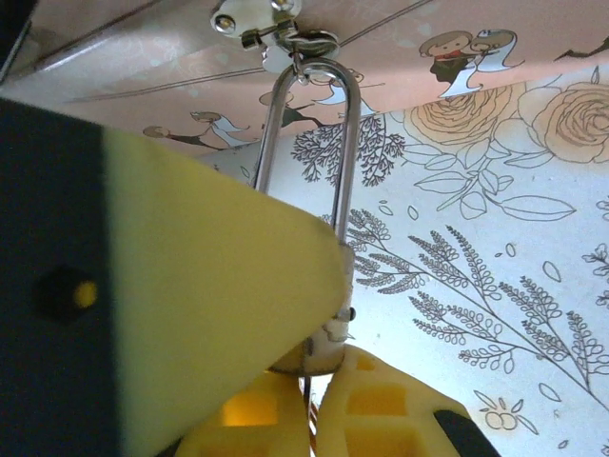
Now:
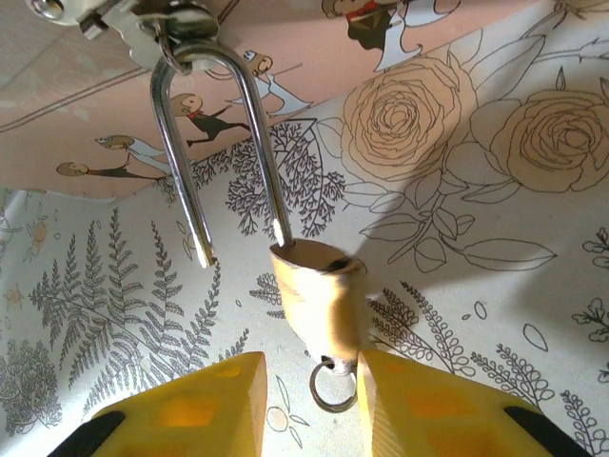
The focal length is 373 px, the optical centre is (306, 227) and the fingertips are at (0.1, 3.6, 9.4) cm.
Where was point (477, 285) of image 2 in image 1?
[509, 230]
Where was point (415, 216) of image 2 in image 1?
[463, 174]
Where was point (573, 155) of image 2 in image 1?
[598, 135]
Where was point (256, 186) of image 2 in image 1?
[322, 140]
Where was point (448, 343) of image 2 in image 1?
[481, 274]
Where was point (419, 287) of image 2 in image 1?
[461, 230]
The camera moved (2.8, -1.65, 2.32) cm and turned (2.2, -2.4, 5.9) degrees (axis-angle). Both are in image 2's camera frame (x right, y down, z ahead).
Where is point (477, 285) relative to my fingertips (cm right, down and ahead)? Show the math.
In image 1: (509, 230)
Lens distortion: small
Without the rotation = (509, 230) rotated by (-2.2, 2.4, -5.9) degrees = (530, 222)
Parallax in y = 222 - 285 = -63 px
Pixels from centre = 222 - 227 = -5 px
Depth = (focal length × move down - pixels from centre × move ahead) / parallax = (373 × (-1.65) - (-5) × 2.32) / (-63) = (-615.45 - (-11.6)) / (-63) = -603.85 / (-63) = 9.6 cm
Right of the camera = (x - centre x) × depth / focal length = (477 - 306) × 9.6 / 373 = 4.4 cm
Down from the camera = (y - centre y) × depth / focal length = (285 - 227) × 9.6 / 373 = 1.5 cm
From the fingertips = (right, down, depth) - fingertips = (4.4, 1.5, 9.6) - (0.1, 3.6, 9.4) = (4.3, -2.1, 0.2) cm
If I closed now, would that point be between the fingertips? maybe
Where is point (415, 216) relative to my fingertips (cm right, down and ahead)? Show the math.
In image 1: (463, 174)
Lens distortion: small
Without the rotation = (463, 174) rotated by (-2.2, 2.4, -5.9) degrees = (475, 171)
Parallax in x = 475 - 415 = 60 px
Pixels from centre = 475 - 306 = 169 px
Depth = (focal length × move right - pixels from centre × move ahead) / parallax = (373 × 2.8 - 169 × 2.32) / 60 = (1044.4 - 392.08) / 60 = 652.32 / 60 = 10.9 cm
Right of the camera = (x - centre x) × depth / focal length = (415 - 306) × 10.9 / 373 = 3.2 cm
Down from the camera = (y - centre y) × depth / focal length = (216 - 227) × 10.9 / 373 = -0.3 cm
From the fingertips = (right, down, depth) - fingertips = (3.2, -0.3, 10.9) - (0.1, 3.6, 9.4) = (3.1, -3.9, 1.5) cm
If I closed now, would that point be between the fingertips? no
